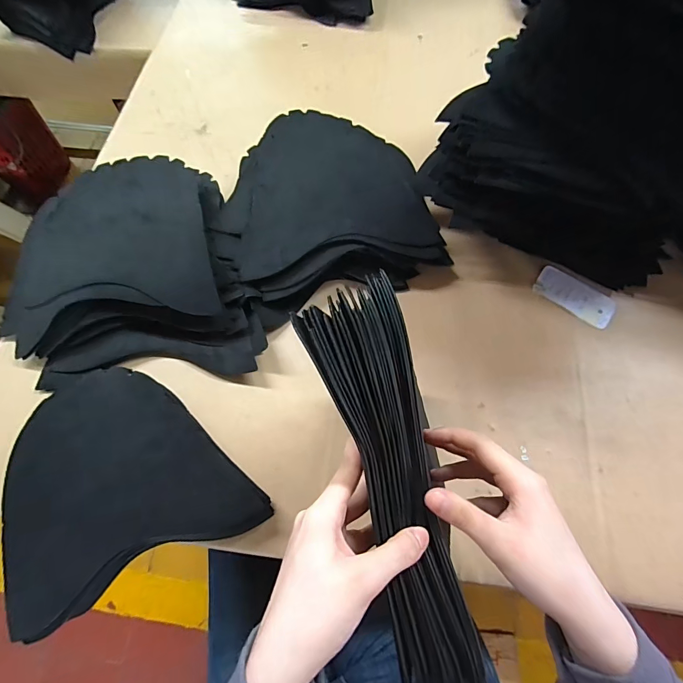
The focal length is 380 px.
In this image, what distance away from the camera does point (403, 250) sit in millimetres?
497

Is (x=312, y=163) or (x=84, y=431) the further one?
(x=312, y=163)

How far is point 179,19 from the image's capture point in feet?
2.491

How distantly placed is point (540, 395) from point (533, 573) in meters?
0.275

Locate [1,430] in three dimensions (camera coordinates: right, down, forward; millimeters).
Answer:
(-412, 107, 463)

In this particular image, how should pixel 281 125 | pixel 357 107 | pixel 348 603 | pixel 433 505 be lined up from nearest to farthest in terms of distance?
1. pixel 348 603
2. pixel 433 505
3. pixel 281 125
4. pixel 357 107

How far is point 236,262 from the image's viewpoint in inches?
19.38

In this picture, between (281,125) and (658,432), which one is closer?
(658,432)

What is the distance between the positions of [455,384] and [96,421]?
40.8 centimetres

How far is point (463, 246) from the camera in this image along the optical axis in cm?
54.2

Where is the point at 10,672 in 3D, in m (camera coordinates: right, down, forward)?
(-0.834, 0.835, 0.962)

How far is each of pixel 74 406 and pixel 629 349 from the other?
26.12 inches

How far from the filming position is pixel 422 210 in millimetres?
530

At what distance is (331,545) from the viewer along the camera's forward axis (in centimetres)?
24.2

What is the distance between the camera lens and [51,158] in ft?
4.860

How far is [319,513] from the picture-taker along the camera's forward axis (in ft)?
0.832

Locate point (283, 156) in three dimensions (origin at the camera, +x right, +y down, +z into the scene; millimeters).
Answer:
(-78, -251, 518)

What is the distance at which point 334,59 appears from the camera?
0.721m

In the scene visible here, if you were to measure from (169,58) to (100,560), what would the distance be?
824 millimetres

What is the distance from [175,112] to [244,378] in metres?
0.509

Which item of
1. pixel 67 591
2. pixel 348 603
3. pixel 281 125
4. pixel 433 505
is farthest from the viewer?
pixel 281 125

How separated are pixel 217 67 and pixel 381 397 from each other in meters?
0.754

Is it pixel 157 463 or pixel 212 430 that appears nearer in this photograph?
pixel 157 463
